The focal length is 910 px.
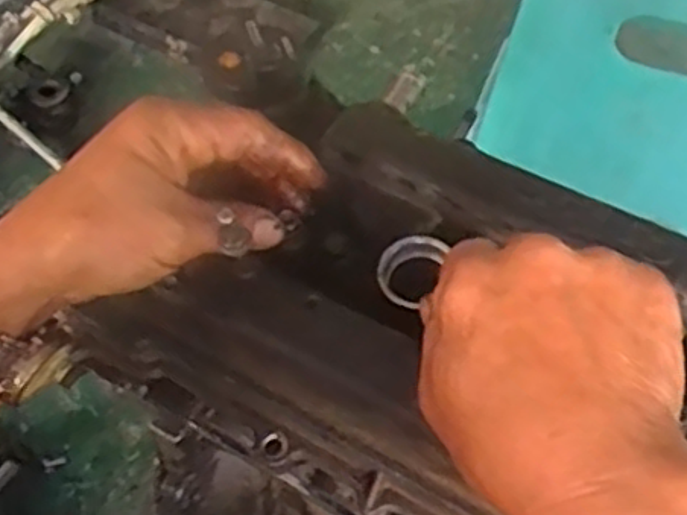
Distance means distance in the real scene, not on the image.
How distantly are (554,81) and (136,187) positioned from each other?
2.133 feet

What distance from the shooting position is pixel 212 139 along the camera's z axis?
0.363 metres

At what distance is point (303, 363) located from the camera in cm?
39.2

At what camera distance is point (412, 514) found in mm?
406

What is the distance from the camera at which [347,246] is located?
0.432m

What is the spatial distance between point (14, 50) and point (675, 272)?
1.003 m

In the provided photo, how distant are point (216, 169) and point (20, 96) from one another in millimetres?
879

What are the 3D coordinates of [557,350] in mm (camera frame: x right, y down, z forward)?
(67, 29, 292)

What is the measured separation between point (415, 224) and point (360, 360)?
8.6cm

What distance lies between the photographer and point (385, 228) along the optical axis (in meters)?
0.435

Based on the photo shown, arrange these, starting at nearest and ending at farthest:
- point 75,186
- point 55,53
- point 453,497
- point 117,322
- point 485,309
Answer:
point 485,309 → point 75,186 → point 453,497 → point 117,322 → point 55,53

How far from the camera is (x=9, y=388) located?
37.2 cm

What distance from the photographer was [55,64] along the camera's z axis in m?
1.260

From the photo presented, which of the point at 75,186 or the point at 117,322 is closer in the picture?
the point at 75,186

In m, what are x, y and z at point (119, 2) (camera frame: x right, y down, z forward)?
(-0.320, -0.364, 1.286)

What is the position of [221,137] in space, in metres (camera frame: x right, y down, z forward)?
(-0.049, -0.048, 0.366)

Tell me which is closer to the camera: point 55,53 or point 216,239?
point 216,239

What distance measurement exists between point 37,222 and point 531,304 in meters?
0.187

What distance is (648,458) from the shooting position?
0.272 meters

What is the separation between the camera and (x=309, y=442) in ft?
1.391

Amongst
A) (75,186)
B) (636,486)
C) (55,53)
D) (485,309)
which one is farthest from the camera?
(55,53)

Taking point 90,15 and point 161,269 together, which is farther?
point 90,15

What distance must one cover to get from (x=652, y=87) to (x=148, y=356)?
2.073 ft
